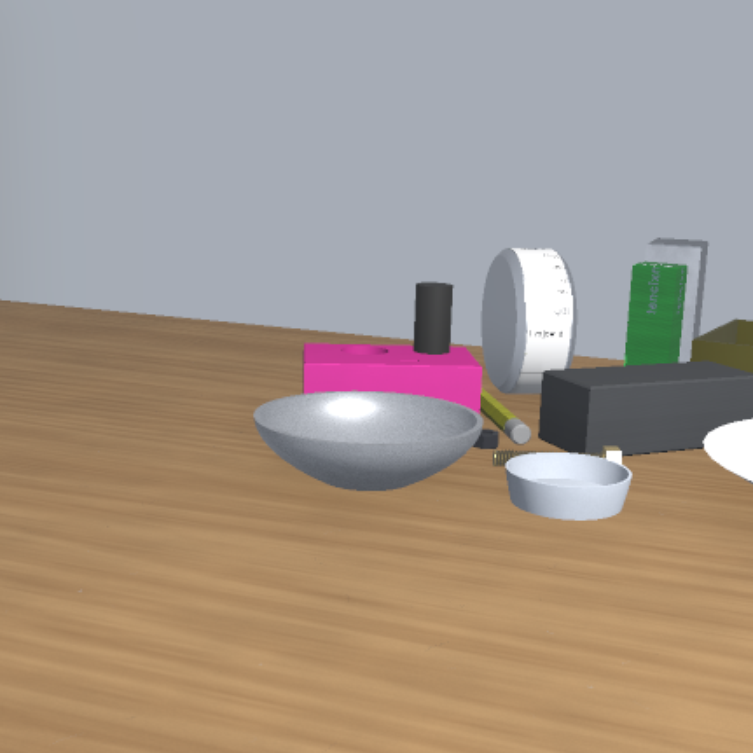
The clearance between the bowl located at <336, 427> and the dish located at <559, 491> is 16 millimetres.
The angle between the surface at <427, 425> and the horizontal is 49°.
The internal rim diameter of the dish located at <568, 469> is 49 millimetres.
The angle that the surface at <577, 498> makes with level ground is 79°.
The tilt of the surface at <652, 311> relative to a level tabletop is 90°.
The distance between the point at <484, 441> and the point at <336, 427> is 73 millimetres.
